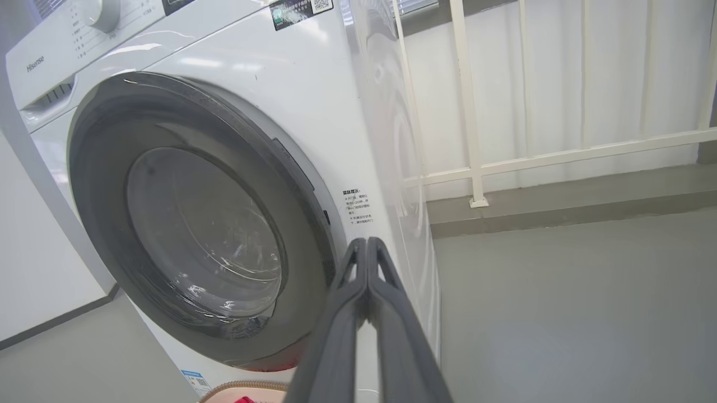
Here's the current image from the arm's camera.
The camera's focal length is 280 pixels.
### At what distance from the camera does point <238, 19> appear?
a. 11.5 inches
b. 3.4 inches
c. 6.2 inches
a. 11.5 inches

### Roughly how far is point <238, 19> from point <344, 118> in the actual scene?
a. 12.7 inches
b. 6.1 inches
b. 6.1 inches

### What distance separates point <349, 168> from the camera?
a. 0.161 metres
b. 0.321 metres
b. 0.321 metres

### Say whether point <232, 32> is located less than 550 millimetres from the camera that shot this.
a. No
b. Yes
b. Yes

